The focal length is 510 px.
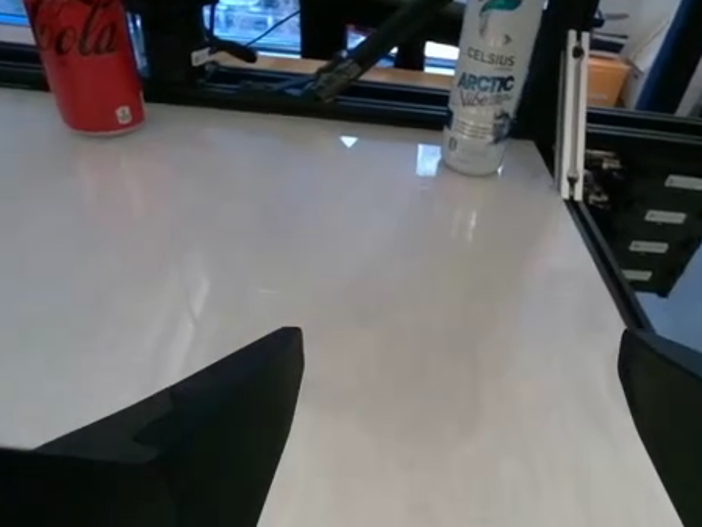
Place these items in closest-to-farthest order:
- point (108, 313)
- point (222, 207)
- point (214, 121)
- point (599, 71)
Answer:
point (108, 313)
point (222, 207)
point (214, 121)
point (599, 71)

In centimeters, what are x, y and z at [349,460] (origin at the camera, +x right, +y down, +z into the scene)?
(0.0, 8.9, 23.0)

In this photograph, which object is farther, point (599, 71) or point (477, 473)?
point (599, 71)

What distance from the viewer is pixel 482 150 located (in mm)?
423

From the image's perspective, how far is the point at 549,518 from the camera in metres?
0.21

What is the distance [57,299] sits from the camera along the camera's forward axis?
0.971ft

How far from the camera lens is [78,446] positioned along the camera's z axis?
6.2cm

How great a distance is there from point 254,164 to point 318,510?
0.29m

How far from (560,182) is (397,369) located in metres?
0.25

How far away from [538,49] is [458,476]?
1.260ft

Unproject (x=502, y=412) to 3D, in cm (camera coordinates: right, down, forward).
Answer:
(7.8, 7.6, 25.3)

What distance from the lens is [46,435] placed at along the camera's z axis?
233 mm

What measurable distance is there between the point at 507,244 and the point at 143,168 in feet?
0.94

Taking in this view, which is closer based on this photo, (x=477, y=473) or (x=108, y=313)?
(x=477, y=473)

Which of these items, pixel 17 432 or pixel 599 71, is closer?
pixel 17 432

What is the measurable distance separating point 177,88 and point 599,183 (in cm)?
44.0

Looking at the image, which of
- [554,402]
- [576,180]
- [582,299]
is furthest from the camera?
[576,180]

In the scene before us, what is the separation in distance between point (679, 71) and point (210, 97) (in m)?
1.71

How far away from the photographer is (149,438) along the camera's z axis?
63 mm

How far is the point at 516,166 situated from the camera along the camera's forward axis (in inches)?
18.06

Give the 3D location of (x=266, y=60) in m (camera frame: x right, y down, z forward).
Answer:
(-0.098, -0.239, 0.607)

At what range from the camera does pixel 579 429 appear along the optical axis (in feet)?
0.81

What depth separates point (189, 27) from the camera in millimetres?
467
